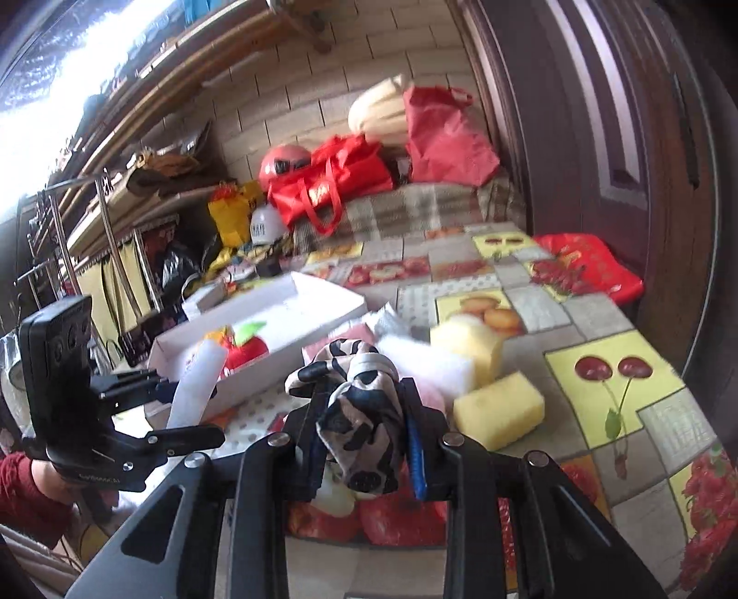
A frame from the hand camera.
* **foreground pick, the surface at (297, 349) vs the surface at (354, 298):** The surface at (297, 349)
* **range the surface at (392, 255) to the surface at (397, 405):** 55.9 centimetres
* **camera-to-surface at (405, 399) distance:** 9.9 centimetres
* **measured depth of the surface at (193, 227):** 119.9 centimetres
* **straight-line distance the surface at (297, 349) to the surface at (405, 399):** 22.7 centimetres
